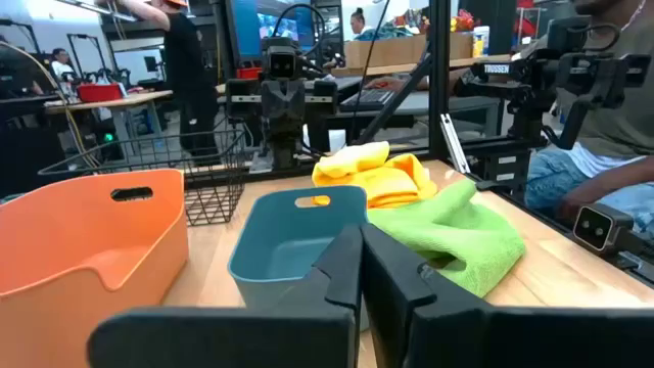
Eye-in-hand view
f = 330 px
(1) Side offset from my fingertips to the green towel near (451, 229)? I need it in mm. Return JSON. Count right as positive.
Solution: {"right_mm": 136}
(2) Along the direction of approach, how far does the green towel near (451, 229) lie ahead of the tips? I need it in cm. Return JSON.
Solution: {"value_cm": 26.3}
